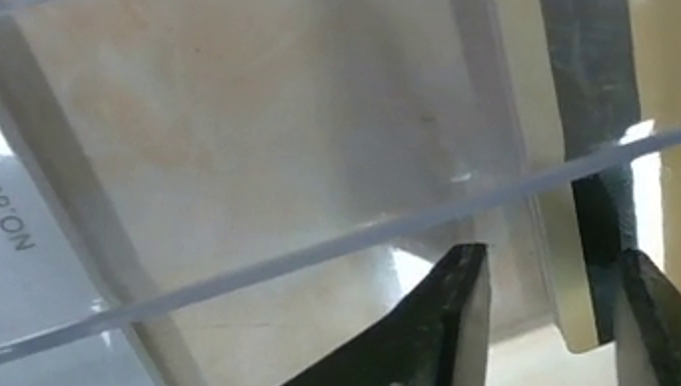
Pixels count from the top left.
the spot at x=384, y=307 distance to camera = 160 millimeters
nearest to cam (the spot at x=460, y=385|the spot at x=606, y=197) = the spot at x=460, y=385
more distant: the spot at x=204, y=11 or the spot at x=498, y=163 = the spot at x=498, y=163
the spot at x=510, y=303 camera range = 164 millimeters
depth reading for the spot at x=544, y=17 = 127 millimeters
